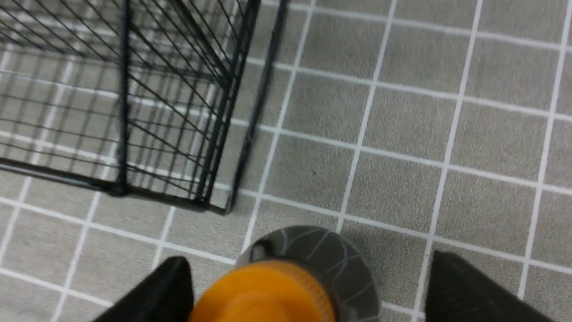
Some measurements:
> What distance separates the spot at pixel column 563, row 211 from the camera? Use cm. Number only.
24.4
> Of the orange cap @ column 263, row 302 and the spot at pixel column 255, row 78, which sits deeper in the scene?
spot at pixel column 255, row 78
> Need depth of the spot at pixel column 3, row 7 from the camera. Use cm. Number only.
32.4
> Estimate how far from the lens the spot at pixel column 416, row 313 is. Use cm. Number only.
24.4
